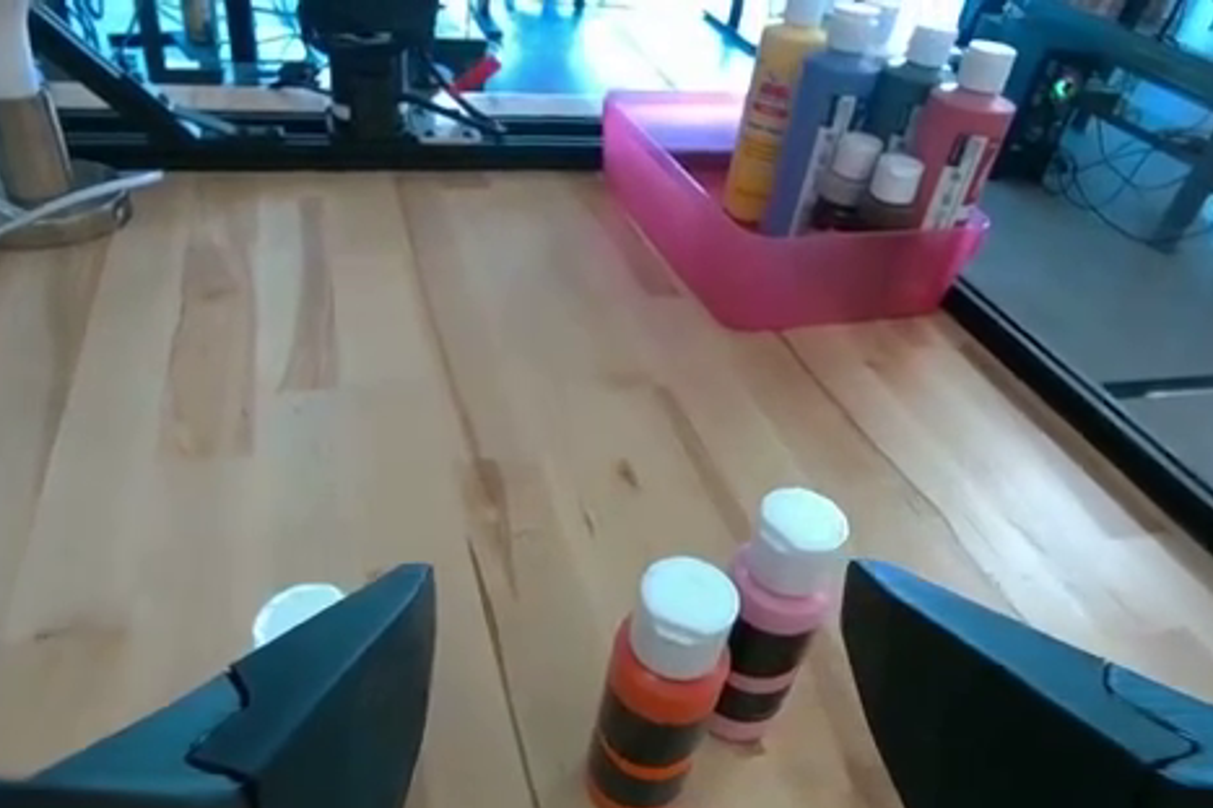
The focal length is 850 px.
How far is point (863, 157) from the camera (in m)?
0.528
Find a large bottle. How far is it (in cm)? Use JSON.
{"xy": [840, 68], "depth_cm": 51.9}
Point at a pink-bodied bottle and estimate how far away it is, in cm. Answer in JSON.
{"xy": [783, 570], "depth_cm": 25.4}
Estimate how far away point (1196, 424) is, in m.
2.094
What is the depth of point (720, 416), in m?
0.458
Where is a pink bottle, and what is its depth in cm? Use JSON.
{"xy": [967, 115], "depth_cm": 48.5}
